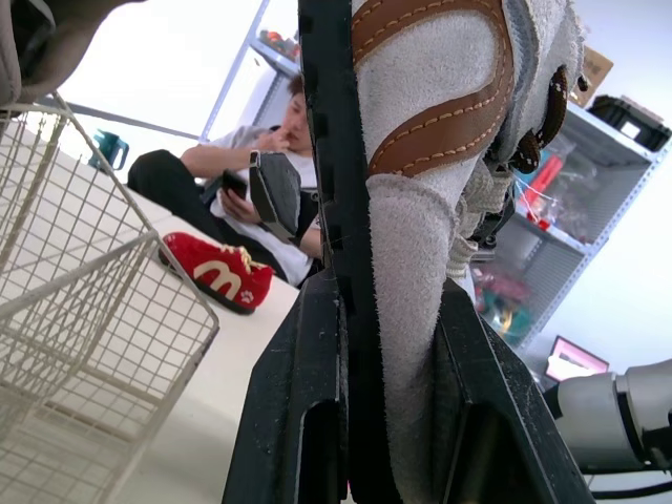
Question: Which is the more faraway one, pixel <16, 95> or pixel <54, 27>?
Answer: pixel <54, 27>

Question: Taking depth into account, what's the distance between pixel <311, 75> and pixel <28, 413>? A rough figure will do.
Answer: 31cm

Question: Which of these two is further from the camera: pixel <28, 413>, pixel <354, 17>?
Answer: pixel <28, 413>

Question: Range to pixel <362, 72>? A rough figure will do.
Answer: 8cm

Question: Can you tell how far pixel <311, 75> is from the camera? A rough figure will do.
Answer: 9cm

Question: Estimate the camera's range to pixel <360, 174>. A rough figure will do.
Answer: 8cm

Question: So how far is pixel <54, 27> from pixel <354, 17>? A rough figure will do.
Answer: 19cm

